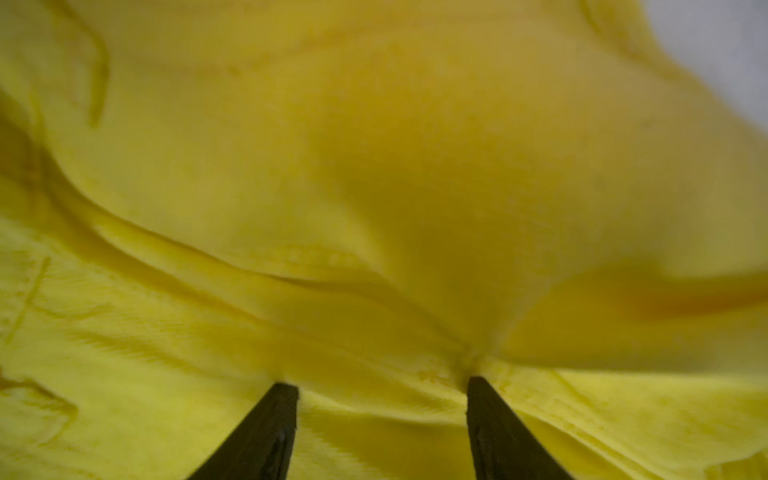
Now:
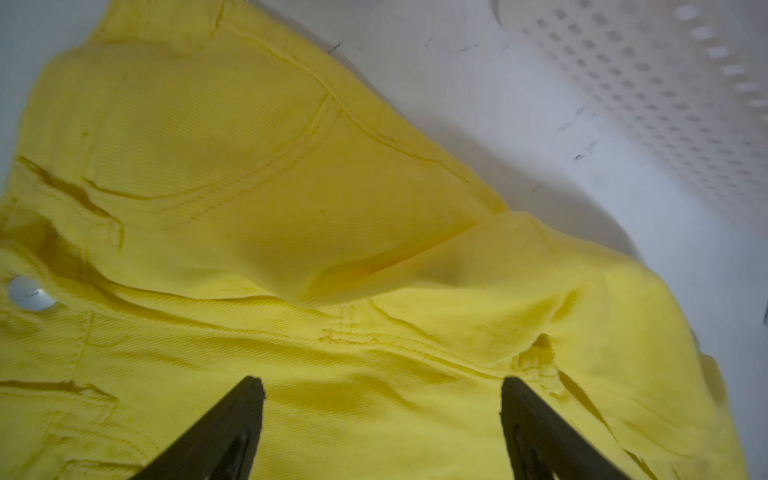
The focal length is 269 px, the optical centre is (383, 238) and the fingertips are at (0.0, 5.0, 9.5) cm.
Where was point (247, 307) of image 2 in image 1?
[324, 302]
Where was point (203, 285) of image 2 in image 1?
[261, 247]
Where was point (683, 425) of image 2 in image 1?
out of view
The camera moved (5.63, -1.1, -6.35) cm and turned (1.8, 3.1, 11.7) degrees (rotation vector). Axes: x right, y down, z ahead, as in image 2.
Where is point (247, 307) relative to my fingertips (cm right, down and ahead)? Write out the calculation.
Same point in image 1: (324, 302)
Lens distortion: small
With the camera's turn undone = (324, 302) rotated by (-1.8, -3.1, -11.7) degrees = (324, 324)
Parallax in x = 324 - 247 = 77 px
Pixels from centre = 324 - 383 = -59 px
Depth = (focal length * move right - pixels from centre * move ahead) / parallax = (269 * 5.63 - (-59) * (-6.35)) / 77 = (1514.47 - 374.65) / 77 = 1139.82 / 77 = 14.8 cm
Right of the camera ~ -7.5 cm
Down from the camera ~ 3.6 cm
Offset = (right, down, depth) - fingertips = (-7.5, 3.6, 14.8) - (0.0, 5.0, 9.5) = (-7.5, -1.4, 5.3) cm
Is that point where the fingertips would close? no
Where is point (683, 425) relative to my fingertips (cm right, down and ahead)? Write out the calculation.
Same point in image 1: out of view, so can't triangulate
Depth by eye ~ 18.7 cm
Right of the camera ~ 21.0 cm
Down from the camera ~ 12.2 cm
Offset = (right, down, depth) - fingertips = (21.0, 12.2, 18.7) - (0.0, 5.0, 9.5) = (21.0, 7.2, 9.2) cm
Is that point where the fingertips would close? no
